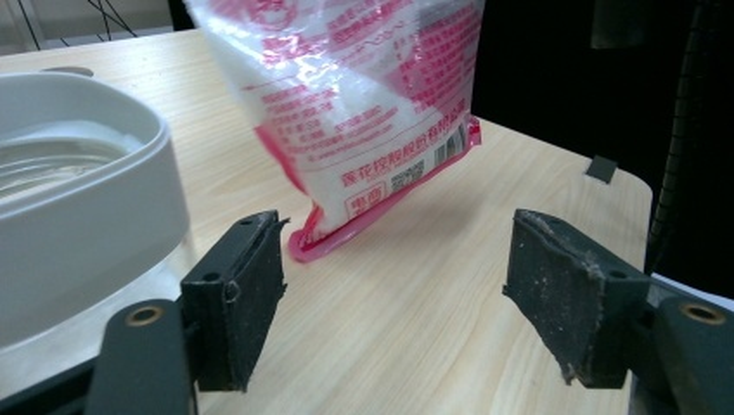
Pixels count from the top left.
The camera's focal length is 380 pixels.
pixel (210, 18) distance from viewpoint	16.7 centimeters
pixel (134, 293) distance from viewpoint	11.4 centimeters
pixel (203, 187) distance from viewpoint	25.3 centimeters
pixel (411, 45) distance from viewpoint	18.8 centimeters
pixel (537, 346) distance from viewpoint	19.0 centimeters
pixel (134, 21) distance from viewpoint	139.2 centimeters
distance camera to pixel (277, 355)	16.8 centimeters
